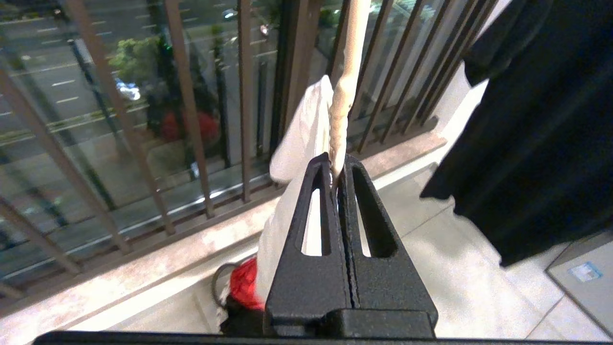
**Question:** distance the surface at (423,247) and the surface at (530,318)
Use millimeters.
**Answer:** 535 mm

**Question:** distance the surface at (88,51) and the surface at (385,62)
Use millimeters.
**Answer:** 791 mm

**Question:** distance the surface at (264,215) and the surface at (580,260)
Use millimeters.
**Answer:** 1344 mm

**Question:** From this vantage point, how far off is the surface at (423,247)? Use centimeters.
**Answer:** 146.9 cm

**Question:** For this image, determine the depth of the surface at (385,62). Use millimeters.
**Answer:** 990 mm

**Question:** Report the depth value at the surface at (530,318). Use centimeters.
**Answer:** 135.4 cm

